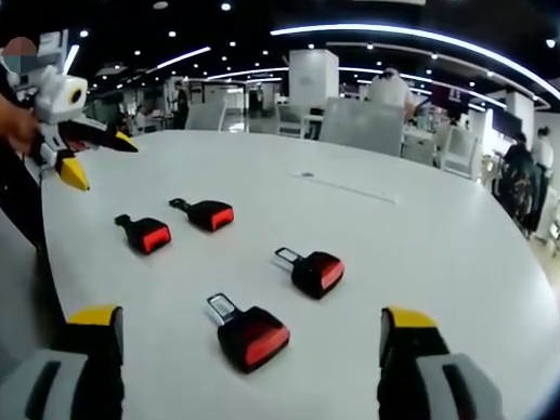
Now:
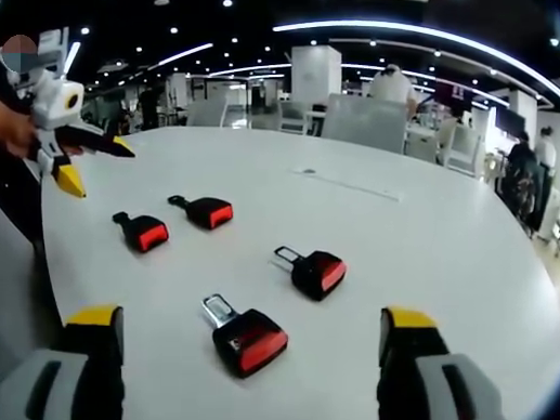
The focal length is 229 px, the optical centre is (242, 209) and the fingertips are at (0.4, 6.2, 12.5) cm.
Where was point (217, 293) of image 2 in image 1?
[220, 293]
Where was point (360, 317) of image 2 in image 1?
[359, 316]
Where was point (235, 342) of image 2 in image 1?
[239, 339]
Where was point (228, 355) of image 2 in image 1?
[232, 352]
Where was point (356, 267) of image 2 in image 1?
[353, 266]
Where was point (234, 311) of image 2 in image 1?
[237, 309]
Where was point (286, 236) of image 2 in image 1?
[286, 237]
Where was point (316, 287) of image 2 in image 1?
[316, 286]
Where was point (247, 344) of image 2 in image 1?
[251, 340]
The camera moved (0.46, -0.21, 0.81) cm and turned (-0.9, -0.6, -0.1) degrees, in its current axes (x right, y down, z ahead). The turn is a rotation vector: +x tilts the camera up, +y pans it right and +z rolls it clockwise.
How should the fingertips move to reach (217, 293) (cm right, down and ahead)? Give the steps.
In image 1: (220, 293)
Lens distortion: small
Without the rotation = (220, 293) rotated by (0.9, 0.6, 0.1) degrees = (222, 289)
Parallax in x = 222 - 217 = 5 px, too small to triangulate
Estimated depth ~ 22.3 cm
Right of the camera ~ -2.6 cm
Down from the camera ~ 8.7 cm
Offset = (right, down, depth) - fingertips = (-2.6, 8.7, 22.3) - (0.4, 6.2, 12.5) = (-3.0, 2.5, 9.8) cm
Would closing now pinch that exact spot? no
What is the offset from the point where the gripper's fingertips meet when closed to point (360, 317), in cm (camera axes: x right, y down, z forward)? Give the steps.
In image 1: (359, 316)
Lens distortion: too large to triangulate
Estimated depth ~ 18.9 cm
Right of the camera ~ 11.8 cm
Down from the camera ~ 10.9 cm
Offset = (right, down, depth) - fingertips = (11.8, 10.9, 18.9) - (0.4, 6.2, 12.5) = (11.4, 4.7, 6.4) cm
Would closing now pinch that exact spot? no
